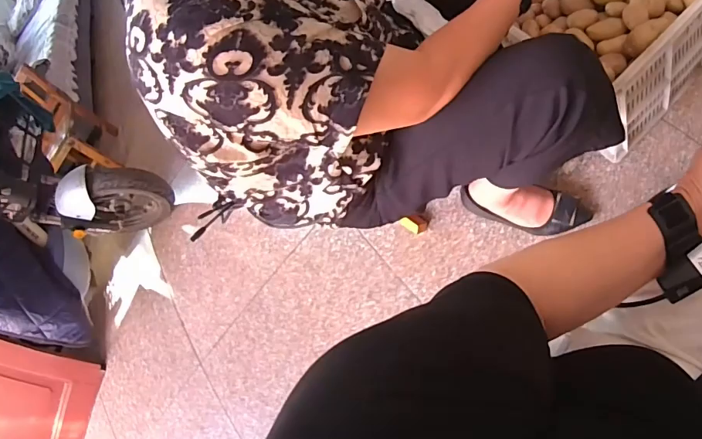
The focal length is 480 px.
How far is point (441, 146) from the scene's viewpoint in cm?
58.0

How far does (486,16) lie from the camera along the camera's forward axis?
0.537 meters

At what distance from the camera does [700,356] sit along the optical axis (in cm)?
36.2

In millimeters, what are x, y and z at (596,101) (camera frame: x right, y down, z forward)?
(283, -137, 491)

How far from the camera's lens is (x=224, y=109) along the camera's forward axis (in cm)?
45.1

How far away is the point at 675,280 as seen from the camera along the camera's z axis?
32.9 cm

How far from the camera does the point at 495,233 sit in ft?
2.987

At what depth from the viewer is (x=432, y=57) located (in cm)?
51.3

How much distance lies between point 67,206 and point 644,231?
1374 mm

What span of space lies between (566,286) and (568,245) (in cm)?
3.2

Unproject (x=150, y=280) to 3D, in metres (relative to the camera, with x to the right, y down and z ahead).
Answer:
(-0.688, 0.213, 1.500)

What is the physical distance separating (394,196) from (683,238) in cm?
42.0

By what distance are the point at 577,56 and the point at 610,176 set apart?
425 mm

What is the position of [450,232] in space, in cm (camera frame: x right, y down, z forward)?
(20.4, 2.8, 96.9)

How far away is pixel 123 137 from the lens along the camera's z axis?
2060 mm

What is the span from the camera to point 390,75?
1.598 ft
